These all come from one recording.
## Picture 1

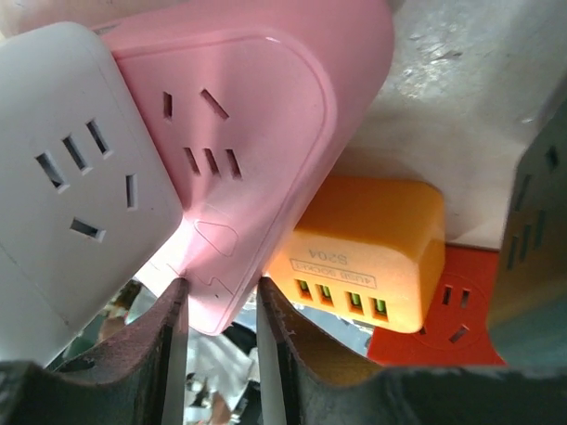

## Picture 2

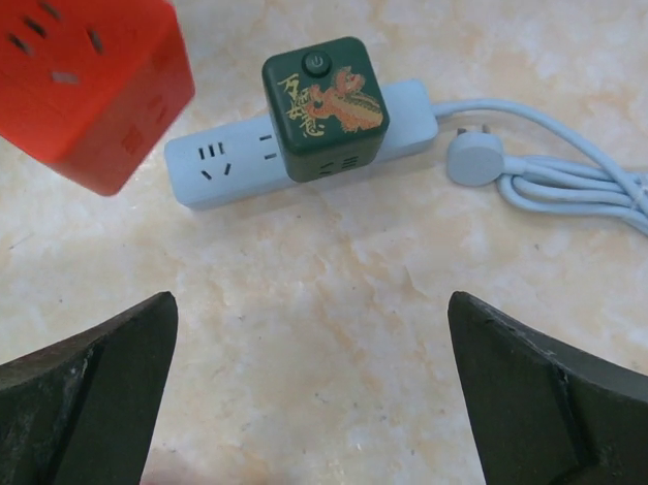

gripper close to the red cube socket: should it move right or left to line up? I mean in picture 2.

Left

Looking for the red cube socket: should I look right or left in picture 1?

Right

